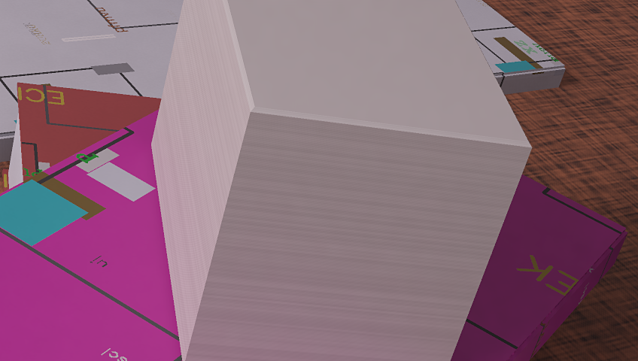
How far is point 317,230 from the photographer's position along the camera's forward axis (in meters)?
0.31

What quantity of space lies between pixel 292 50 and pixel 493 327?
9.6 centimetres

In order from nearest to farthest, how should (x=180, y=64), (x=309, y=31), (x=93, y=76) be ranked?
(x=309, y=31) < (x=180, y=64) < (x=93, y=76)

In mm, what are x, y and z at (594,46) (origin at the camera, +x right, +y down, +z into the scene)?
(117, -57, 634)

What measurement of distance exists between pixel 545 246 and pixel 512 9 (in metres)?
0.26

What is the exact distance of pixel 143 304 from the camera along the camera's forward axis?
341 mm

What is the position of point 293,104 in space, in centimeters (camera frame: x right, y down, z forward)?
(-0.5, -1.5, 29.6)

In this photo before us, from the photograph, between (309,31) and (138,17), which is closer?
(309,31)

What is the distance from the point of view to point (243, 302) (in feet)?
1.04

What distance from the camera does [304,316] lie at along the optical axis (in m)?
0.32

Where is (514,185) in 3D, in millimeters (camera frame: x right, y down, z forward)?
(41, 1, 312)

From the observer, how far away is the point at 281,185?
0.30 metres

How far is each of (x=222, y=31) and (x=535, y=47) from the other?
0.29 meters

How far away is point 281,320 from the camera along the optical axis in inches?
12.68

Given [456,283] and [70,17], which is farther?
[70,17]

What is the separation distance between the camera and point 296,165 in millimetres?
300

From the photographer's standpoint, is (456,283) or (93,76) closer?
(456,283)

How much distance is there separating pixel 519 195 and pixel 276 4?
4.82 inches

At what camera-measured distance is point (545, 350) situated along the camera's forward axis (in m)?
0.44

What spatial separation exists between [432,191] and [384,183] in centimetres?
1.1

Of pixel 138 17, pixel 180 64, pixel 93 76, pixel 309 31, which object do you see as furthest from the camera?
pixel 138 17

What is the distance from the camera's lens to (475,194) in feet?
1.02

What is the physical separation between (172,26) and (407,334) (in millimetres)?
232
